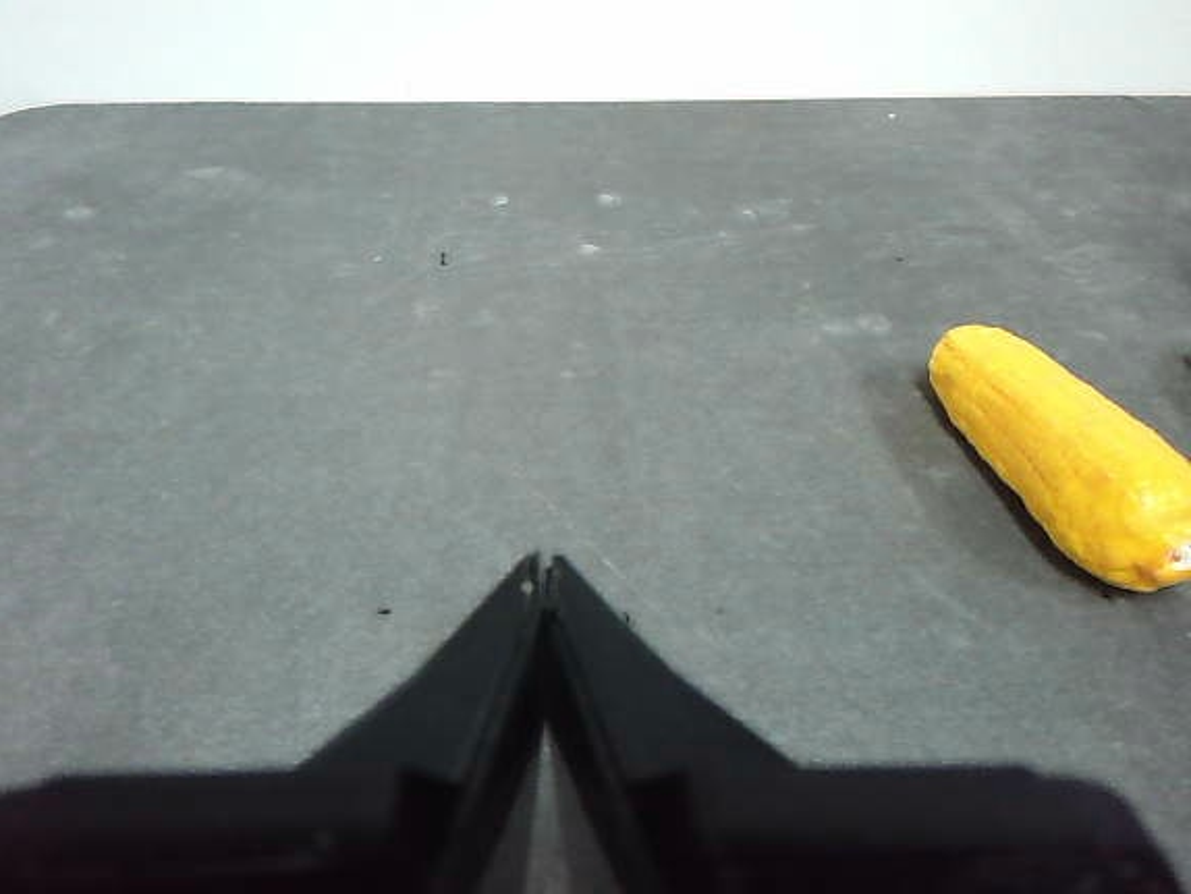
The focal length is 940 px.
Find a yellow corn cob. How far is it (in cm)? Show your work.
Pixel: (1065, 451)
Edges: (1025, 505), (1112, 401)
Size in pixels = √((1112 - 1025)² + (505 - 401)²) = 136 px
Real size ≈ 4.4 cm
Distance from the camera = focal length · real size / size in pixels = 940 · 4.4 / 136 = 30.4 cm
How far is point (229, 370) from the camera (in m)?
0.390
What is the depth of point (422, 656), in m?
0.265
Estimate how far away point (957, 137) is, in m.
0.638
